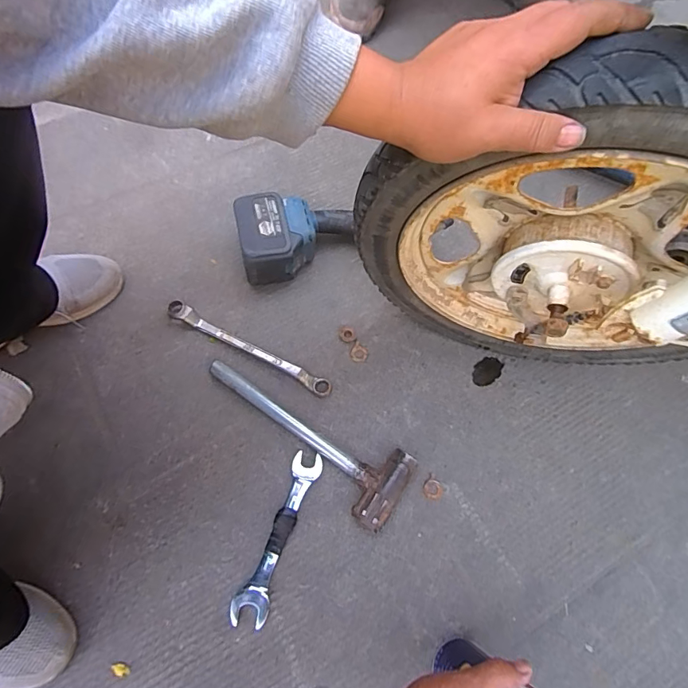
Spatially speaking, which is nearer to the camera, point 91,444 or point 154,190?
point 91,444

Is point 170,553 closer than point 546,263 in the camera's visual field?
No

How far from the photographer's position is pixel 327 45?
25.7 centimetres

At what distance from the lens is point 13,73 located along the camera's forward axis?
229 millimetres

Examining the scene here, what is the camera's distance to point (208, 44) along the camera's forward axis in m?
0.227

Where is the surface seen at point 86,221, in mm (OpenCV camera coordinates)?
(-392, -186, 674)

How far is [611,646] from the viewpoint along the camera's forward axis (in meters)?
0.505

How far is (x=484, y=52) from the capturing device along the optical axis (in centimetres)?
25.9

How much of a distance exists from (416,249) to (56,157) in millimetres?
629

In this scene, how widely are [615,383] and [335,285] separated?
419 millimetres

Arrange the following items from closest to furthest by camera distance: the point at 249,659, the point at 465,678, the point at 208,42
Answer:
the point at 208,42
the point at 465,678
the point at 249,659

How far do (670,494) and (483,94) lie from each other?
569 millimetres

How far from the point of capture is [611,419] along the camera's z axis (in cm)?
60.4

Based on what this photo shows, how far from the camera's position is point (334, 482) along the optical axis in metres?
0.556

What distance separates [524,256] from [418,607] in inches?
15.99

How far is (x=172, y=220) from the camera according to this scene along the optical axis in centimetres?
68.8

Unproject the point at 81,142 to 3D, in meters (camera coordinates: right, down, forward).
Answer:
(-0.434, -0.333, 0.734)

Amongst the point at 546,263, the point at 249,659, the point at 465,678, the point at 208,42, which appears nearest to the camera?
the point at 208,42

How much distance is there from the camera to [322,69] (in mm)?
257

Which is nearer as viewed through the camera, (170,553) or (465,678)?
(465,678)

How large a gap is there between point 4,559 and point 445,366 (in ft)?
1.911

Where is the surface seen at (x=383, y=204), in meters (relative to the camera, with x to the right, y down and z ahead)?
(0.035, -0.123, 0.390)

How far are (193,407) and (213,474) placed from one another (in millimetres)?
91
